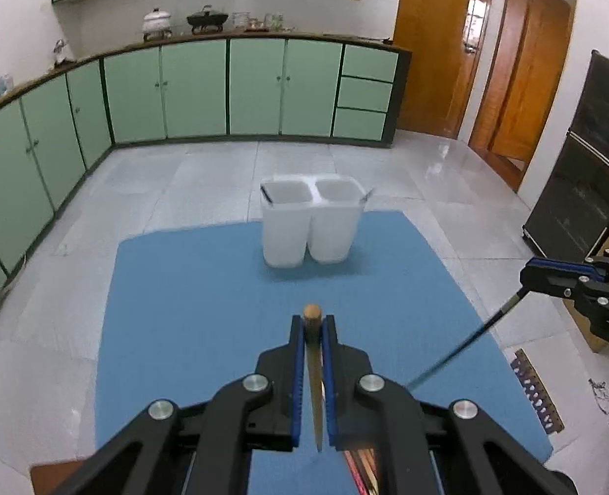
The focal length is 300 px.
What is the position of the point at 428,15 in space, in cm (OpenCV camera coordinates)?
(103.4, -197.9, 183.9)

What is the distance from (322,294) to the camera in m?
0.447

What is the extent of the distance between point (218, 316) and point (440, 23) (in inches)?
111.18

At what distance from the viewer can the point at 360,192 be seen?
445 mm

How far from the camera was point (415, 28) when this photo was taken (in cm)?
193.5

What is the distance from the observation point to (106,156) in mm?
1842

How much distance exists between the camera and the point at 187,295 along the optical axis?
42.4cm

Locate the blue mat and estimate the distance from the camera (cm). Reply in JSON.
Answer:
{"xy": [192, 314], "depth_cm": 40.0}

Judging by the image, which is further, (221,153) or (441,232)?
(221,153)

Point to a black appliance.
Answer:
(595, 166)

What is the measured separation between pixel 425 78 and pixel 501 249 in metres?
1.756

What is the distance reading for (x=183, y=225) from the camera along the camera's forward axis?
1.330 metres

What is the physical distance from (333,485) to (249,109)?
2072 millimetres

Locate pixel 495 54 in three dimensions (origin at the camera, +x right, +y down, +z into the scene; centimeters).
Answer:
(172.2, -177.2, 192.0)

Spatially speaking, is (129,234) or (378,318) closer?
(378,318)

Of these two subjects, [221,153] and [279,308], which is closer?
[279,308]

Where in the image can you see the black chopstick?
(463,348)

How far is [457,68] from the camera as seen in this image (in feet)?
7.117

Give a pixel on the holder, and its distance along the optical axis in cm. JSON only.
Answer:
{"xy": [310, 230], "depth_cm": 45.5}

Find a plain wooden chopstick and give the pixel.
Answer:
(317, 402)

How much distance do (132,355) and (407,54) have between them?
7.101 ft

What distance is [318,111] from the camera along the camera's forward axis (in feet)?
6.364
